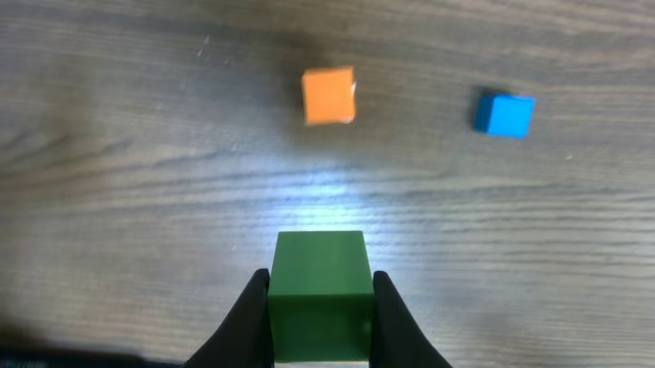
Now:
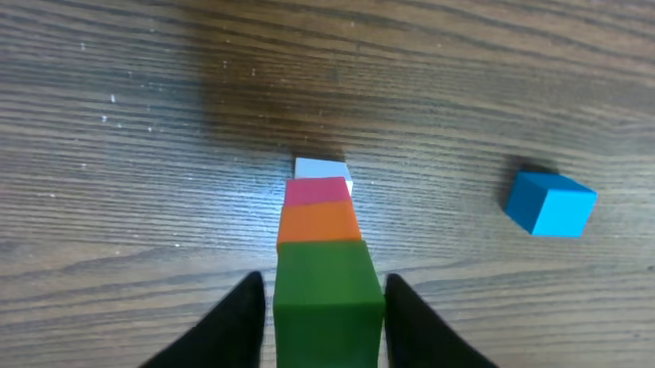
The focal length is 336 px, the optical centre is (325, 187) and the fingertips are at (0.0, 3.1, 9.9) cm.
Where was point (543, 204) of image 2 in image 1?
[492, 109]
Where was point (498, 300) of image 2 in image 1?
[478, 213]
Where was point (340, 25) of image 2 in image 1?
out of view
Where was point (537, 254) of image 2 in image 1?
[503, 168]
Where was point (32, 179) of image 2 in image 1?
[149, 95]
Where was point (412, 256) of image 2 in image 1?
[404, 165]
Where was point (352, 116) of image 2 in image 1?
[356, 54]
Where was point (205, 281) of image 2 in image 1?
[250, 180]
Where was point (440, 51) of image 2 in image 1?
[414, 9]
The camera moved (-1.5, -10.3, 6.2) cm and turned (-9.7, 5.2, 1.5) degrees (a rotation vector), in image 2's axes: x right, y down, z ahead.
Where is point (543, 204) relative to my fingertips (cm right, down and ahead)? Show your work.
Match in image 1: (492, 109)
Lens distortion: small
With the camera's turn undone = (492, 109) rotated by (9.7, -5.2, -1.5) degrees = (461, 46)
Shift in y = 46 − 204 = -158 px
Pixels from centre = 46 − 187 = -141 px
Depth = (focal length × move down − pixels from centre × move ahead) / shift = (336 × (-10.3) − (-141) × 6.2) / (-158) = (-3460.8 − (-874.2)) / (-158) = -2586.6 / (-158) = 16.4 cm
Right of the camera = (x − centre x) × depth / focal length = (543 − 325) × 16.4 / 336 = 10.6 cm
Down from the camera = (y − centre y) × depth / focal length = (204 − 187) × 16.4 / 336 = 0.8 cm
Offset = (right, down, depth) − fingertips = (10.6, 0.8, 16.4) − (0.0, 3.1, 9.9) = (10.6, -2.3, 6.5) cm
Between the fingers? no
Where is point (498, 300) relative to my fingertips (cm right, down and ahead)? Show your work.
Match in image 1: (478, 213)
Lens distortion: small
With the camera's turn undone = (478, 213) rotated by (9.7, -5.2, -1.5) degrees = (443, 153)
Shift in y = 153 − 300 = -147 px
Pixels from centre = 153 − 187 = -34 px
Depth = (focal length × move down − pixels from centre × move ahead) / shift = (336 × (-10.3) − (-34) × 6.2) / (-147) = (-3460.8 − (-210.8)) / (-147) = -3250 / (-147) = 22.1 cm
Right of the camera = (x − centre x) × depth / focal length = (498 − 325) × 22.1 / 336 = 11.4 cm
Down from the camera = (y − centre y) × depth / focal length = (300 − 187) × 22.1 / 336 = 7.4 cm
Offset = (right, down, depth) − fingertips = (11.4, 7.4, 22.1) − (0.0, 3.1, 9.9) = (11.4, 4.3, 12.2) cm
Between the fingers? no
